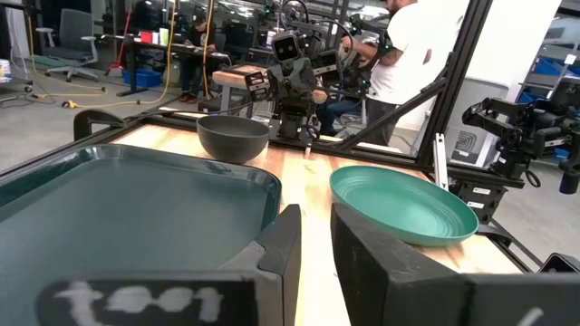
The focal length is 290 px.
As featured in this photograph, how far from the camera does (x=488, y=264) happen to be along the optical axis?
1.455 ft

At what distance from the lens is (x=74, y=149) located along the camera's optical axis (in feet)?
1.614

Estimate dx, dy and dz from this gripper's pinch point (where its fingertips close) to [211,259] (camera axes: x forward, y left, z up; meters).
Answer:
(0.232, 0.105, -0.090)

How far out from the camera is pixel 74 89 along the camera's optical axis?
388.6 centimetres

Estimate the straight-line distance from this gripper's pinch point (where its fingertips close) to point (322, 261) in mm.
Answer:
289

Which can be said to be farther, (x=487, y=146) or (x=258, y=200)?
(x=487, y=146)

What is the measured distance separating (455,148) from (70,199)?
247.8 cm

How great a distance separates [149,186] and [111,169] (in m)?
0.087

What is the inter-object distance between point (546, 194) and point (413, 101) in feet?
11.634

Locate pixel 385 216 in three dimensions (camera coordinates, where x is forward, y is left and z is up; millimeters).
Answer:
(513, -163, -89)

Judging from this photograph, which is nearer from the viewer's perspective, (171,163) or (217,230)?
(217,230)

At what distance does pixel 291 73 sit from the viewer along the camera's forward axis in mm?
552

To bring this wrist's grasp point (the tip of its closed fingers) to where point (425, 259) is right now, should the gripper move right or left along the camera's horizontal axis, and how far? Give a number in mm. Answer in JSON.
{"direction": "right", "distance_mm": 20}

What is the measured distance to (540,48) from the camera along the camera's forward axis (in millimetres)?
3520

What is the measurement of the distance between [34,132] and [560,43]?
18.435 feet

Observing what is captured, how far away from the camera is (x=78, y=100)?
3.502 m

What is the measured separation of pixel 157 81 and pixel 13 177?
15.055ft

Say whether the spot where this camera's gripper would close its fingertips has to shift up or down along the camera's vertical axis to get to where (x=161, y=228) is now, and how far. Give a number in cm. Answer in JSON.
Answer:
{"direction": "down", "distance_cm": 6.1}

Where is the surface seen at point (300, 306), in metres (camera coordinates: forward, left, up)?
(0.306, -0.008, -0.147)

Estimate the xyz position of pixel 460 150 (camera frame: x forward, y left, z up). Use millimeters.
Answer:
(2291, -1323, 121)

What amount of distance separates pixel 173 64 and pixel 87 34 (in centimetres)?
128.3

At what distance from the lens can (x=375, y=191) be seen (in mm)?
603

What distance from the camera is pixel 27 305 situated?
0.250 m

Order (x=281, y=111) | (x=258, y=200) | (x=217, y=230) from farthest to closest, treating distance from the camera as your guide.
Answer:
(x=281, y=111) > (x=258, y=200) > (x=217, y=230)

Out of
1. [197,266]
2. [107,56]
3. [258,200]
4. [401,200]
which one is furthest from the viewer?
[107,56]

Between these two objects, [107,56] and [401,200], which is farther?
[107,56]

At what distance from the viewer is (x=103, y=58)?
4.479 m
